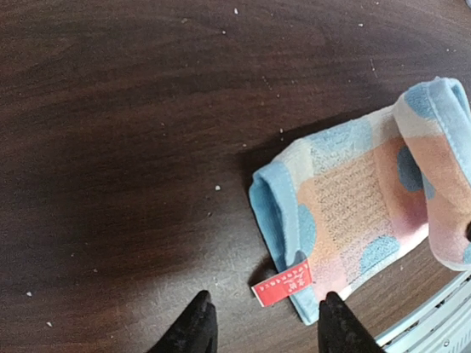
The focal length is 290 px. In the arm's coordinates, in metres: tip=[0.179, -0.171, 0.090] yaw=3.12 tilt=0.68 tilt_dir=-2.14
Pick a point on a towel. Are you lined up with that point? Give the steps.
Towel: pixel (356, 191)
Spot straight below the gripper: (214, 259)
Gap right in the picture ≈ 0.104 m
Gap up in the picture ≈ 0.043 m
Picture right, in the arm's axes = (cos(yaw), sin(yaw)) = (cos(3.12), sin(3.12)) = (-1.000, 0.022)
Picture up, in the arm's axes = (-sin(yaw), cos(yaw)) = (-0.022, -1.000)
Move = gap right · picture right + gap up · picture up = 0.104 · (-1.000, 0.022) + 0.043 · (-0.022, -1.000) = (-0.105, -0.041) m
Target = tip + move = (0.179, -0.171) + (-0.105, -0.041) = (0.074, -0.212) m
Distance to move = √((-0.105)² + (-0.041)²) = 0.113 m
Lined up (within 0.02 m)? 0.113 ≥ 0.02, so no
